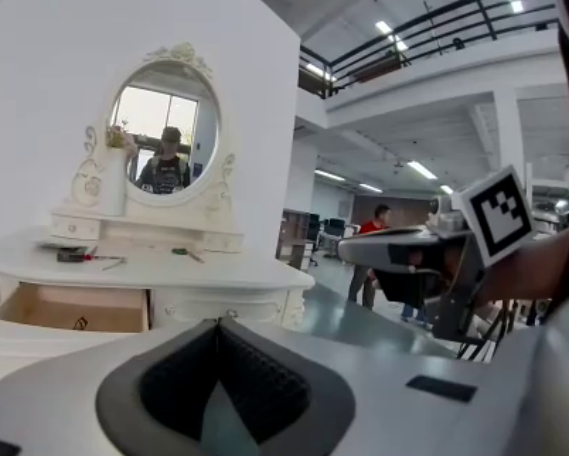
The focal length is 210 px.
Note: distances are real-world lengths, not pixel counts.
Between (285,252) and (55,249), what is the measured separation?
4.39 metres

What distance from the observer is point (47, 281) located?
256 mm

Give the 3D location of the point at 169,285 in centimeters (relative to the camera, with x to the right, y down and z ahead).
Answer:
(-26.7, 14.2, 44.7)

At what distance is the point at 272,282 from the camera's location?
622mm

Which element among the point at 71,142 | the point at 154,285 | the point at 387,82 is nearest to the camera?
the point at 154,285

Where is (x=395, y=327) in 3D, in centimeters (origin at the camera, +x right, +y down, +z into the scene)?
(140.7, 119.5, 252.9)

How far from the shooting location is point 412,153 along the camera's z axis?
4413 mm

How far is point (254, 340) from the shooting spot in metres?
0.09

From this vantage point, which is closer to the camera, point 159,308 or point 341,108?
point 159,308

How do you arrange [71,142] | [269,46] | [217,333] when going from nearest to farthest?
1. [217,333]
2. [71,142]
3. [269,46]

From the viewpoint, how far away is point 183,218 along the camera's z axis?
2.651 feet

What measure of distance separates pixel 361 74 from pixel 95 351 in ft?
14.64

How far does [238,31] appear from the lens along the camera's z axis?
0.81 m

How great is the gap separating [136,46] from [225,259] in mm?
954

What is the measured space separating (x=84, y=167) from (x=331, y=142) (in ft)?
14.38

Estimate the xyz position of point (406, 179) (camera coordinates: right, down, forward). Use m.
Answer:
(3.485, -1.308, 5.924)

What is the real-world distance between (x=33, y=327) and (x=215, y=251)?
65.0cm

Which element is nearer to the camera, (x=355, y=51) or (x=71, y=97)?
(x=71, y=97)

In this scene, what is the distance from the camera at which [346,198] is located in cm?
627.0

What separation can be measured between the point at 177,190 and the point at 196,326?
0.83m

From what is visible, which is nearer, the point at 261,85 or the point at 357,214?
the point at 261,85

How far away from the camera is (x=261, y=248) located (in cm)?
109.5

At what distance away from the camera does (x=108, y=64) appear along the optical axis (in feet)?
1.67
